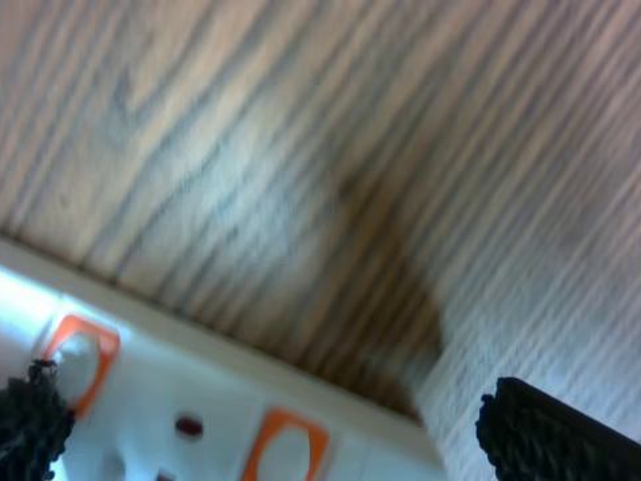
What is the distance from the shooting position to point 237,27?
10.9cm

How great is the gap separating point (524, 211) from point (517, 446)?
5.6 centimetres

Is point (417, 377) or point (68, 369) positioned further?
point (417, 377)

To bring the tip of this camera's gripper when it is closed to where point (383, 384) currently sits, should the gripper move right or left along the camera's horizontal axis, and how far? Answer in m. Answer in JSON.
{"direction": "right", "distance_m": 0.026}

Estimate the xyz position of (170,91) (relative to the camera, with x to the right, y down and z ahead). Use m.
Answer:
(-0.040, -0.039, 0.111)

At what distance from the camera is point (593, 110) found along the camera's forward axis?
0.11m

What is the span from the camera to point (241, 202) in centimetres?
11.5

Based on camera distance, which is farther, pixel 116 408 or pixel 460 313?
pixel 460 313

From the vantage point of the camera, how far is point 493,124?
11.2 cm

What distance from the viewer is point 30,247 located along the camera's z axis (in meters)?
0.12

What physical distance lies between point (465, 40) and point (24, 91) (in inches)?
4.58

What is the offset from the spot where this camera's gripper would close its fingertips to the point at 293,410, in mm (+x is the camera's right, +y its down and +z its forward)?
(2, 5, 5)

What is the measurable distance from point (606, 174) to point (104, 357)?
5.11 inches

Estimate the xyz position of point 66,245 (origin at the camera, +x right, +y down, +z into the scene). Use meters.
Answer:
(-0.072, 0.001, 0.116)

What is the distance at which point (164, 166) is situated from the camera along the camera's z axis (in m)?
0.11

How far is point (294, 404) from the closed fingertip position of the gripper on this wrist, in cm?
0.7

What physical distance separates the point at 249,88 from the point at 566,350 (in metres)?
0.11

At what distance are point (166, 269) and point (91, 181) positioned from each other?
3.2 cm

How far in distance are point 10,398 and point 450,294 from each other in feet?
0.33

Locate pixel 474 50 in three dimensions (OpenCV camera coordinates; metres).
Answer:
(0.038, -0.047, 0.109)

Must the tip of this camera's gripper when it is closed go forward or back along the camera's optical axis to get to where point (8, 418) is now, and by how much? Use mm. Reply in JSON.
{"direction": "back", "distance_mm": 25}

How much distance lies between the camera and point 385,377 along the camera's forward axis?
0.397 ft

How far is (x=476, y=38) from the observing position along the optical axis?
0.357 feet

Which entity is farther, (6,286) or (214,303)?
(214,303)

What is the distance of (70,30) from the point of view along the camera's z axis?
10.9 cm
